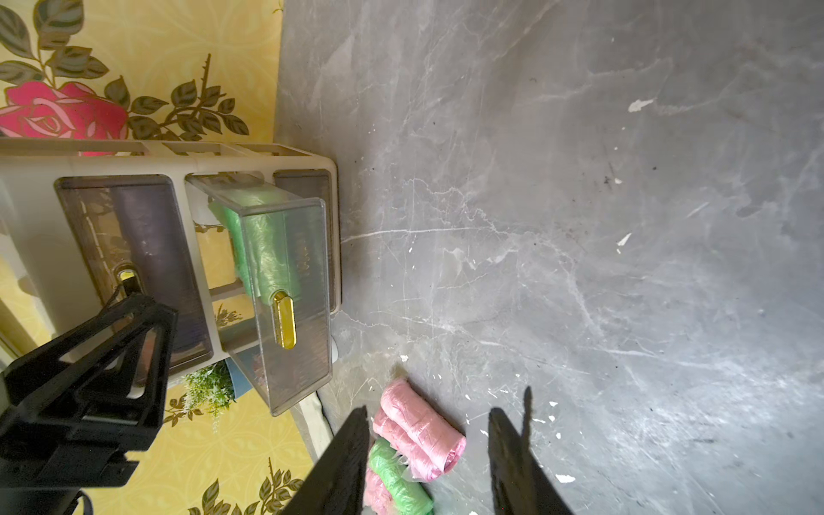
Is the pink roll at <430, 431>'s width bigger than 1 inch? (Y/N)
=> Y
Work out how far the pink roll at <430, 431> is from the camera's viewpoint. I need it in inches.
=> about 12.1 inches
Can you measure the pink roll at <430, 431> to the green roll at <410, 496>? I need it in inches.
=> about 5.4 inches
